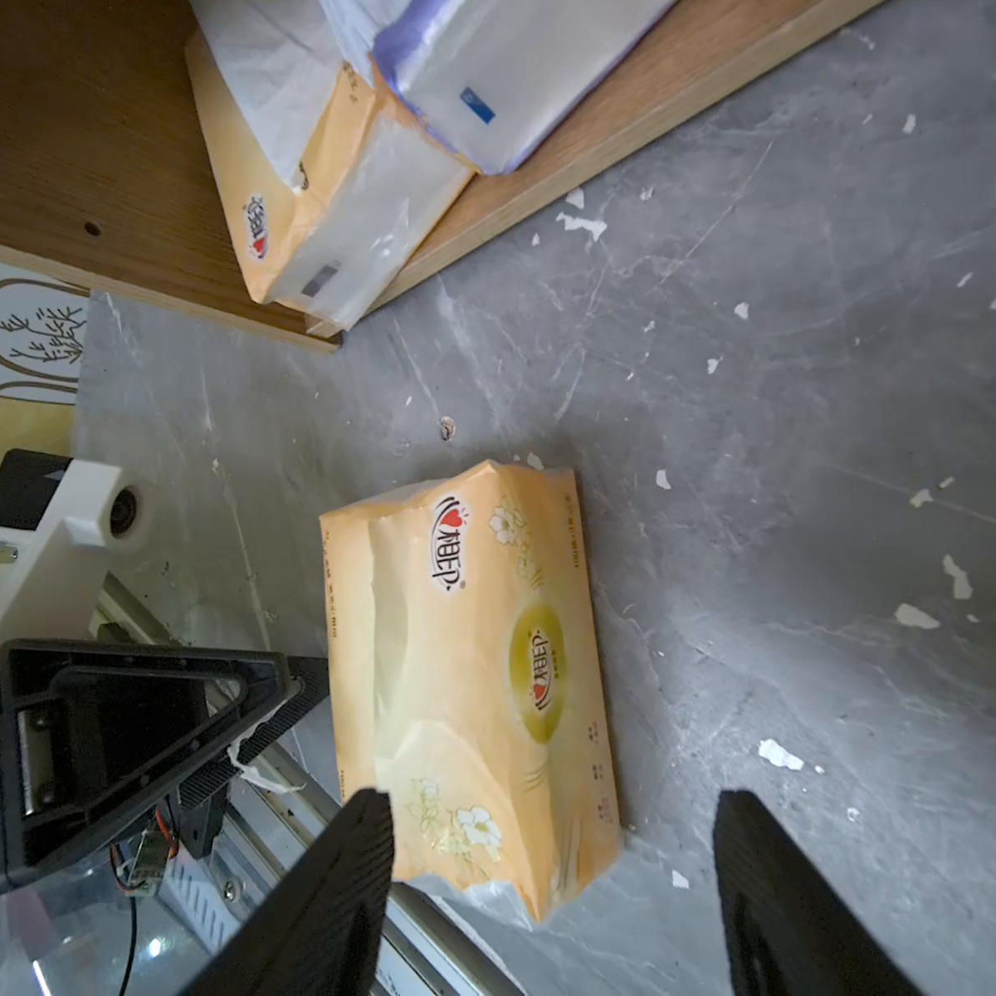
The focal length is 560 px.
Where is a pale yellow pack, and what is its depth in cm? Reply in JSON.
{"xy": [463, 655], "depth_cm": 16.8}
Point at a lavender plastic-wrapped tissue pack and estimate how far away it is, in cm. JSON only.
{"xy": [490, 67], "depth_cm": 16.3}
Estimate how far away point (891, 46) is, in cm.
15.5
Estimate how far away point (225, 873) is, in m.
0.33
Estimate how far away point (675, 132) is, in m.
0.19
